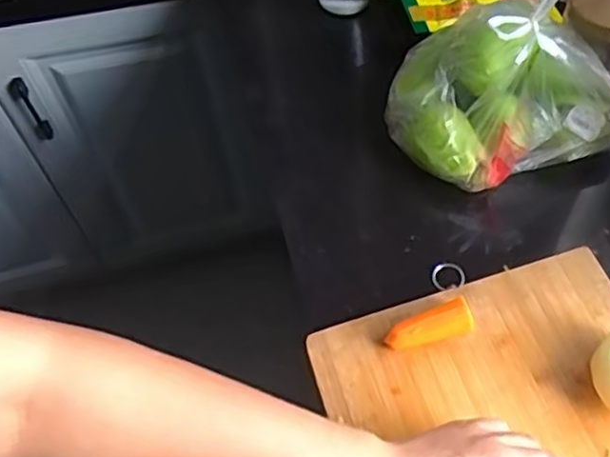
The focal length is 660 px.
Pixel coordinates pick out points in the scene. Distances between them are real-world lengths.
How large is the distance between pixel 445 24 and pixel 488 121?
0.179 metres

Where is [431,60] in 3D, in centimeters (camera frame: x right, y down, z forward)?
(12.9, -17.1, 64.8)

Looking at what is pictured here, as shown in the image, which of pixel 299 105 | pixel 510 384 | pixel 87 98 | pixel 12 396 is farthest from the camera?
pixel 299 105

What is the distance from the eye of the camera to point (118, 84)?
975mm

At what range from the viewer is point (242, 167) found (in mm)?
1186

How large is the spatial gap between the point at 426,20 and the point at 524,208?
0.235 metres

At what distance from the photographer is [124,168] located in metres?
1.110

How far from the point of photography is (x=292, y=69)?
3.394ft

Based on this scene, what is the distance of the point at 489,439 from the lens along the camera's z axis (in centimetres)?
42.9

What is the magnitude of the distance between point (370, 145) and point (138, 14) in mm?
465

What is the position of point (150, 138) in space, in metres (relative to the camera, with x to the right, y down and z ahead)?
(-0.230, -0.142, 1.078)

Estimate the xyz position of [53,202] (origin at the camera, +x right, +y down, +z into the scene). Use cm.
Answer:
(-37.8, -4.4, 111.8)

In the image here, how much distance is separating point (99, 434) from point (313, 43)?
752 millimetres

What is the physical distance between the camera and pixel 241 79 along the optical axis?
103.1cm

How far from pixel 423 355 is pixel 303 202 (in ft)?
2.515

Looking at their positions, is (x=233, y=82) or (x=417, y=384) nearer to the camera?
(x=417, y=384)

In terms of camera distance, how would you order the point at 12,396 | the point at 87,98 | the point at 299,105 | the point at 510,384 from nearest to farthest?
the point at 12,396 → the point at 510,384 → the point at 87,98 → the point at 299,105

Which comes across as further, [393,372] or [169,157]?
[169,157]

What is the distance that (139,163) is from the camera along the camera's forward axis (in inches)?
43.68

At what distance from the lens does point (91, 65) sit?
0.935 m

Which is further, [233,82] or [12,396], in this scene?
[233,82]

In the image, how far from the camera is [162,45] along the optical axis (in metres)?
0.935

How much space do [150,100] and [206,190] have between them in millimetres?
225
